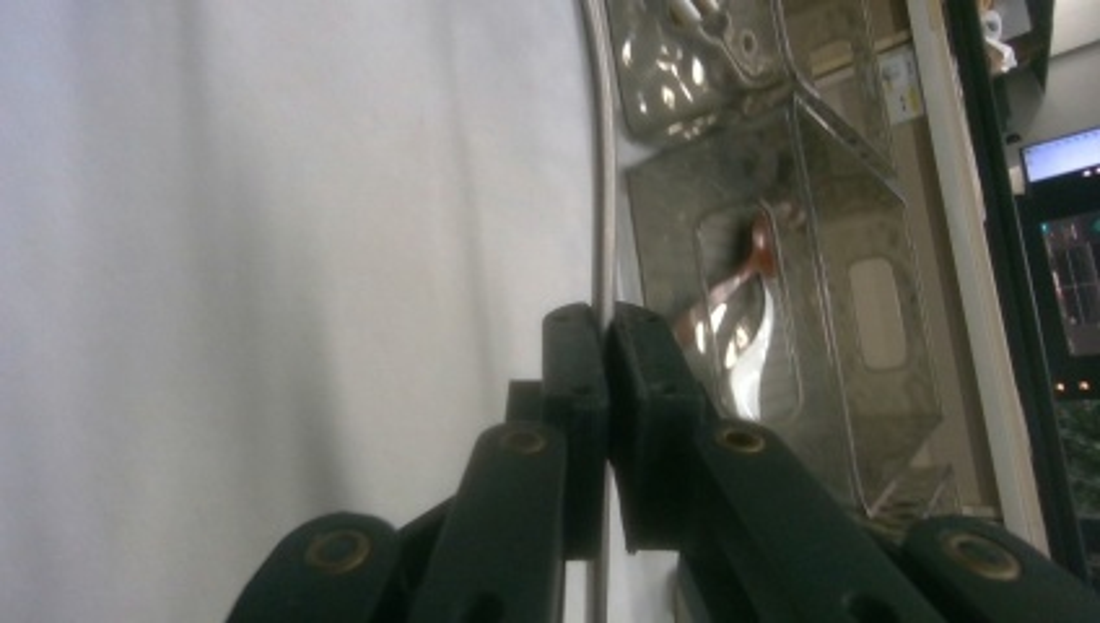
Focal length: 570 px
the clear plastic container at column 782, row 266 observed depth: 20.6cm
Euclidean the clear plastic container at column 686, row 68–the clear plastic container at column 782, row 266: 9.6cm
